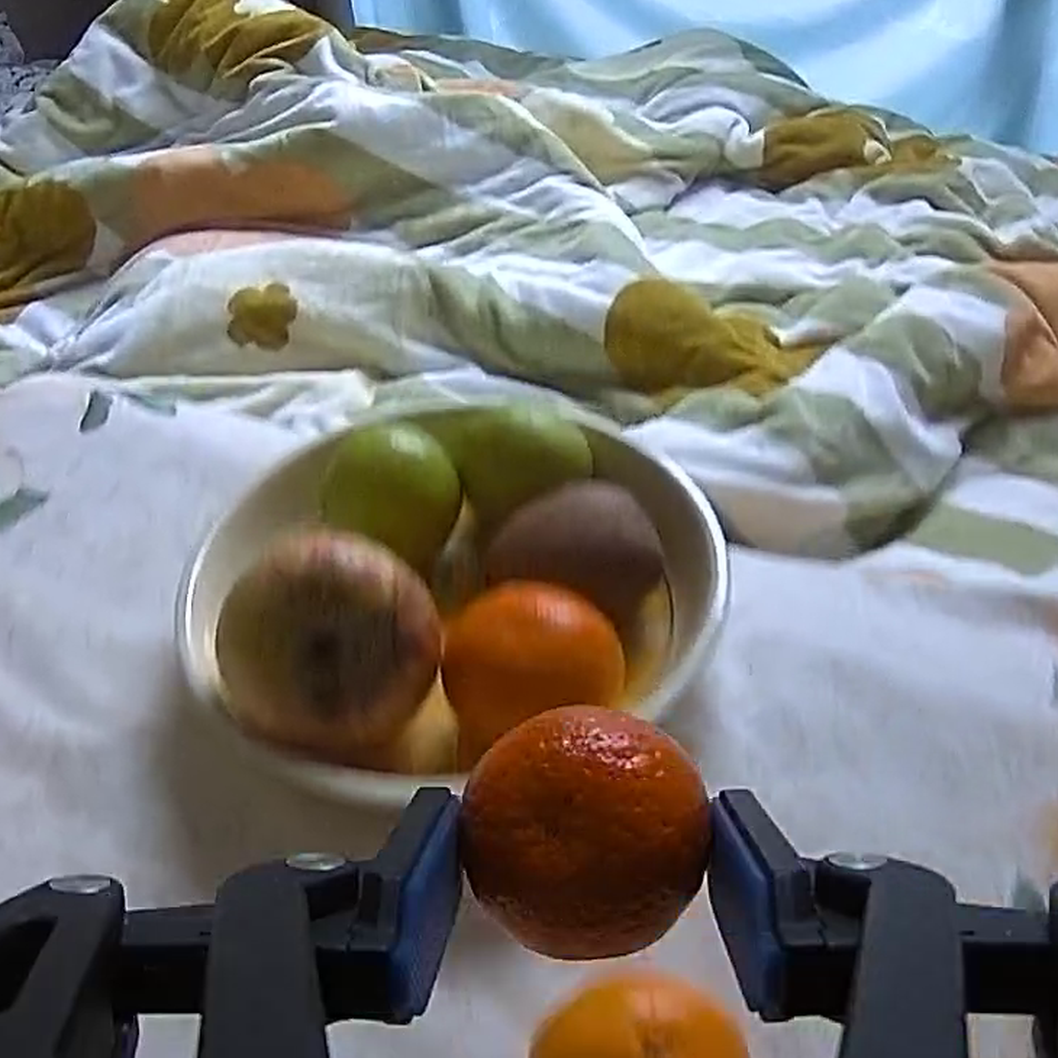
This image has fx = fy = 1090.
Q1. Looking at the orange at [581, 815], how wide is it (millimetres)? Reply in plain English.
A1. The orange at [581, 815] has a width of 30 millimetres.

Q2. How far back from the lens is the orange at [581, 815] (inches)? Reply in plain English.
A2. From the lens, the orange at [581, 815] is about 4.9 inches away.

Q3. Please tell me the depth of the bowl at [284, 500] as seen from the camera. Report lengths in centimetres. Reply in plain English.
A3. The distance between the lens and the bowl at [284, 500] is 41.6 centimetres.

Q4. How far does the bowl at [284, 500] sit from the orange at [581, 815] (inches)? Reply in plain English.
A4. The direct distance between the orange at [581, 815] and the bowl at [284, 500] works out to 12.6 inches.

